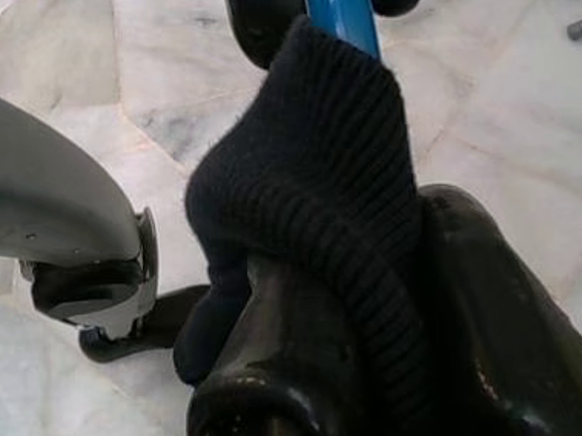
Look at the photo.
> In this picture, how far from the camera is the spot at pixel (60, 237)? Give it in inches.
15 in from the camera.
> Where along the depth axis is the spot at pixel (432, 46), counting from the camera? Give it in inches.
Close to 37 in.
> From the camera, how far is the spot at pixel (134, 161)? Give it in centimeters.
Somewhere near 90 cm.
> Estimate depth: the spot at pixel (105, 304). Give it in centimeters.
About 48 cm.
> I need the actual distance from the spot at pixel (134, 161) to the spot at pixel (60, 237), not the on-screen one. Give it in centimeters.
The distance is about 54 cm.
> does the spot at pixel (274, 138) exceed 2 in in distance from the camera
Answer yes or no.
yes
